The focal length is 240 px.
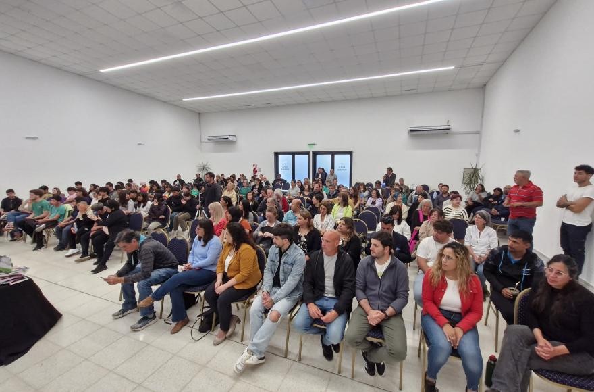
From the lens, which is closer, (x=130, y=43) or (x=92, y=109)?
(x=130, y=43)

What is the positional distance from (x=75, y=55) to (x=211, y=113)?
6.94 metres

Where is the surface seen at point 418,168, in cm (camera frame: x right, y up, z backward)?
(498, 112, -1004)

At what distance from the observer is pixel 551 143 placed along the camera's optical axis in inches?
173

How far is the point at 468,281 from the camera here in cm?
202

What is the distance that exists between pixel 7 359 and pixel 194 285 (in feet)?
5.64

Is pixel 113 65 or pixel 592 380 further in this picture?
pixel 113 65

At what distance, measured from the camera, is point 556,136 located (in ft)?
13.9

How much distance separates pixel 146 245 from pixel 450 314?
3.20 meters

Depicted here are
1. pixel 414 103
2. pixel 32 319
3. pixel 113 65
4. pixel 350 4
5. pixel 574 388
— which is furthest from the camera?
pixel 414 103

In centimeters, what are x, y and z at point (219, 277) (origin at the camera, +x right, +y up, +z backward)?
(-88, -92, -276)

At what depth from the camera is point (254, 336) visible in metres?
2.28

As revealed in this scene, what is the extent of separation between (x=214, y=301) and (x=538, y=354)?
2795mm

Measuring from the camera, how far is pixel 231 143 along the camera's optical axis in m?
13.3

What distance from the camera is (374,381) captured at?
2.11 m

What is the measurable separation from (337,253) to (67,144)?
993cm

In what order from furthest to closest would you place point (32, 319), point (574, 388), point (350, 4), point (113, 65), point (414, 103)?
1. point (414, 103)
2. point (113, 65)
3. point (350, 4)
4. point (32, 319)
5. point (574, 388)

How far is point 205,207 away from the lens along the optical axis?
6625 mm

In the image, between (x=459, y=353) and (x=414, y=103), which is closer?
(x=459, y=353)

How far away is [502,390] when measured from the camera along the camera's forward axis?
69.6 inches

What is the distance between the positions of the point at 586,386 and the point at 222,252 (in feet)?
10.2

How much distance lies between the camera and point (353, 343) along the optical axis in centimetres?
205

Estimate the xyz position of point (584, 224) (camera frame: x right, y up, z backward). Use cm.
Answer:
(382, -37, -324)
